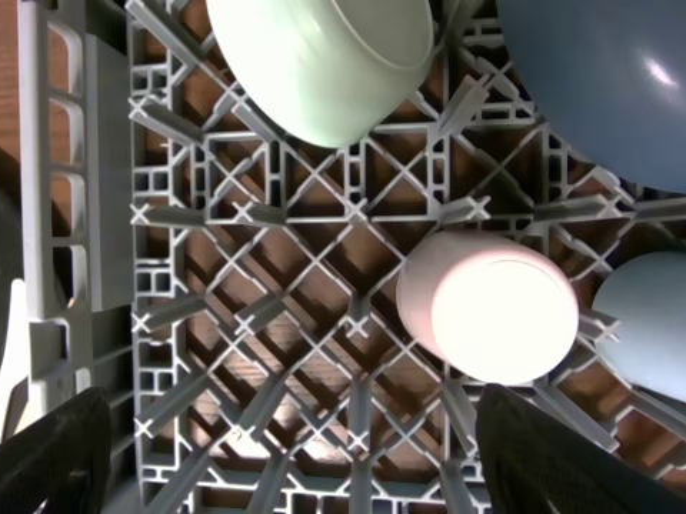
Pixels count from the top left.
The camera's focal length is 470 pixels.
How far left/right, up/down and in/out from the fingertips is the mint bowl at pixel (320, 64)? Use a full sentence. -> Reaching the mint bowl means the fingers travel 10 mm right, 63 mm up and 131 mm forward.
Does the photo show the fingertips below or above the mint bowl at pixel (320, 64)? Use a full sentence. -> The fingertips appear below the mint bowl at pixel (320, 64) in the photo.
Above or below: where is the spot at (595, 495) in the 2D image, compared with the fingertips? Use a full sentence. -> In the 2D image, the spot at (595, 495) is below the fingertips.
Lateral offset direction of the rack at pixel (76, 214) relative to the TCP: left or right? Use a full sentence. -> Measured against the claw, the rack lies left.
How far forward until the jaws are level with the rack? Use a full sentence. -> The forward offset of the rack from the gripper's fingertips along the approach axis is 179 mm.
